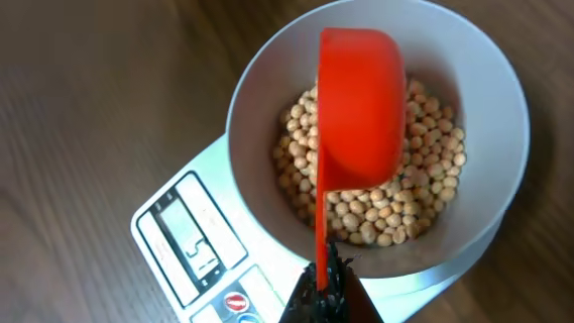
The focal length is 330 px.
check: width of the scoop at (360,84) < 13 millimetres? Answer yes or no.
no
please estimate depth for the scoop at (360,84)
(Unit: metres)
0.106 metres
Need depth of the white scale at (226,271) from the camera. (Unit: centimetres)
19.4 centimetres
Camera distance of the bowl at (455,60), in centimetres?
14.2 centimetres
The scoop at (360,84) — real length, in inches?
2.2 inches
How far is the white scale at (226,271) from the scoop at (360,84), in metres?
0.140 metres
